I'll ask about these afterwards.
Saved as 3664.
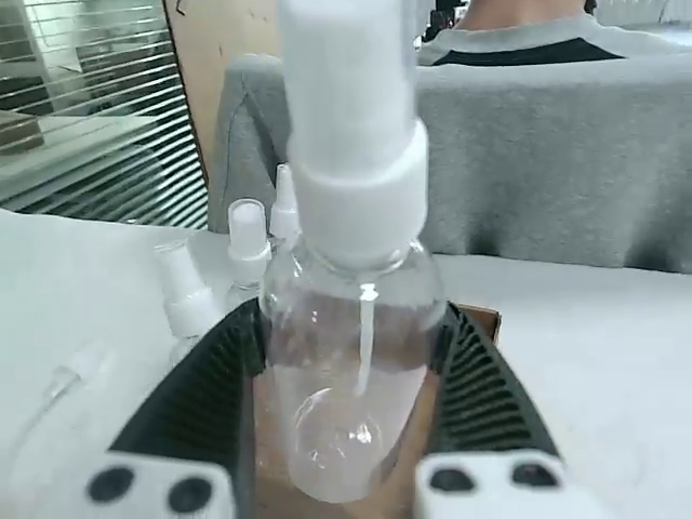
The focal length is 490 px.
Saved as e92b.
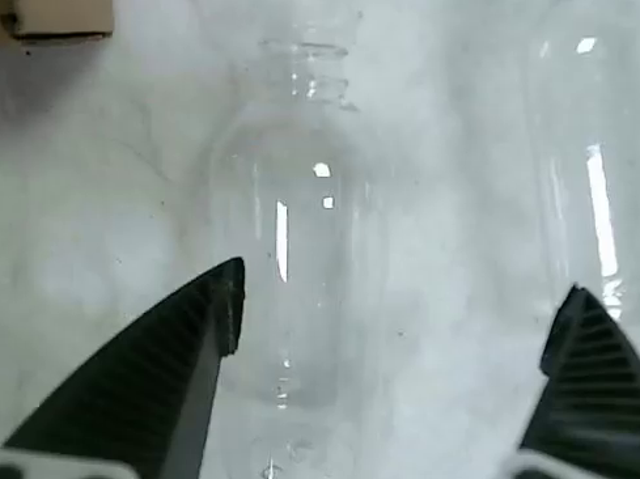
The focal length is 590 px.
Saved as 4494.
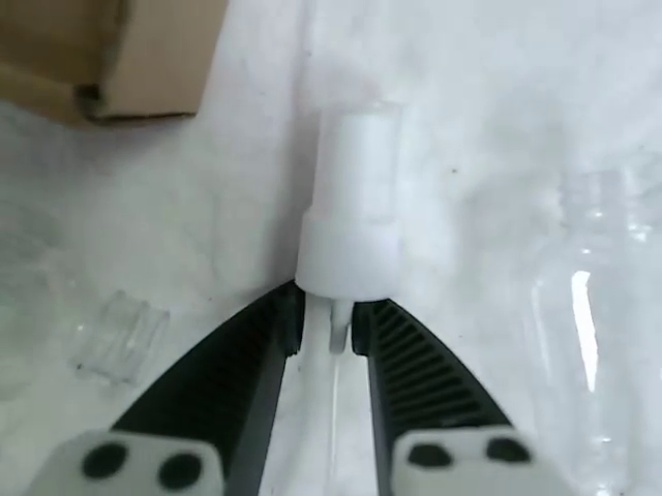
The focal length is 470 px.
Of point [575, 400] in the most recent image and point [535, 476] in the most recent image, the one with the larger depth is point [575, 400] in the most recent image.
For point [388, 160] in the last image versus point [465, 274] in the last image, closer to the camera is point [388, 160] in the last image.
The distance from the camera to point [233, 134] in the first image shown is 18 in.
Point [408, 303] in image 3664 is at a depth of 4 in.
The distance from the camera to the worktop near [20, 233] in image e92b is 6 in.
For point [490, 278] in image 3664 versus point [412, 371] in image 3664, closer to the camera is point [412, 371] in image 3664.
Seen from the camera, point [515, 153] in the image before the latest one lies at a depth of 6 in.
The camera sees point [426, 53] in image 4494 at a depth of 5 in.
